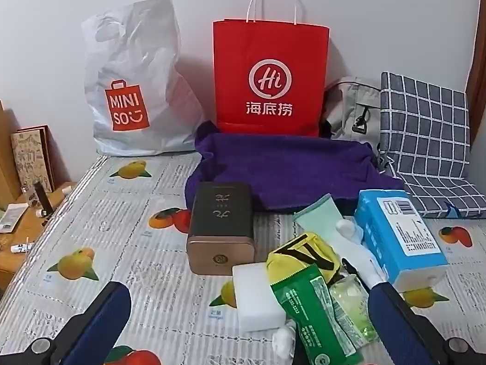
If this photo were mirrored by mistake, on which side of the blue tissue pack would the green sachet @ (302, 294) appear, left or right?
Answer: Right.
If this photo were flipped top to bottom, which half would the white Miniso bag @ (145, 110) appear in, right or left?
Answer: Left.
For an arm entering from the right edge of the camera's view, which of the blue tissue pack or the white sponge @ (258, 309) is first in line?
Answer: The blue tissue pack.
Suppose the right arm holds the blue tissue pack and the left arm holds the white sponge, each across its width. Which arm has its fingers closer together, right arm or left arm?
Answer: Left arm.
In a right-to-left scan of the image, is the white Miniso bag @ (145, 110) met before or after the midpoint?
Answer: After.
